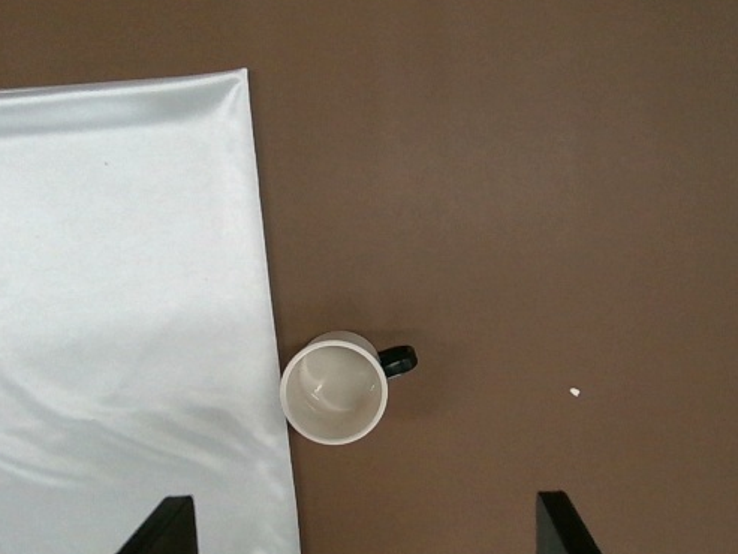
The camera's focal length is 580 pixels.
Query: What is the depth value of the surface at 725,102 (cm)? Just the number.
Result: 56.8
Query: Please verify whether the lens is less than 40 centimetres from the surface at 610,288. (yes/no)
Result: No
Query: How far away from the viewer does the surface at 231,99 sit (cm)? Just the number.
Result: 58.3
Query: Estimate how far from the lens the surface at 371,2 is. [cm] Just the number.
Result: 57.6
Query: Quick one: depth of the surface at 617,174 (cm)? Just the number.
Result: 57.6
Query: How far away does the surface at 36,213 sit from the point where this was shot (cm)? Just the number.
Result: 59.7
